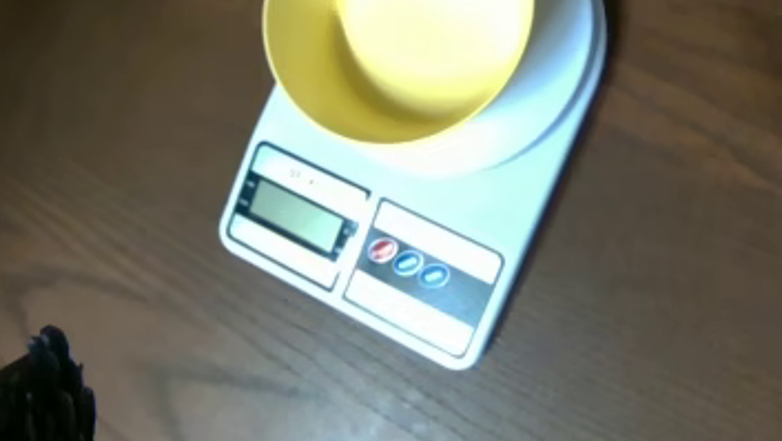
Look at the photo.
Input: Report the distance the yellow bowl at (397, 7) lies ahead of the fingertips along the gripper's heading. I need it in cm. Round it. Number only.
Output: 27
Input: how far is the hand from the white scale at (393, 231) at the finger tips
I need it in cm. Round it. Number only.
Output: 26
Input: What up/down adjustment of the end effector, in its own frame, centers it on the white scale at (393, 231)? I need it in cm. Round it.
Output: down 12
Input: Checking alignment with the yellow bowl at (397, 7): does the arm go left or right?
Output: left
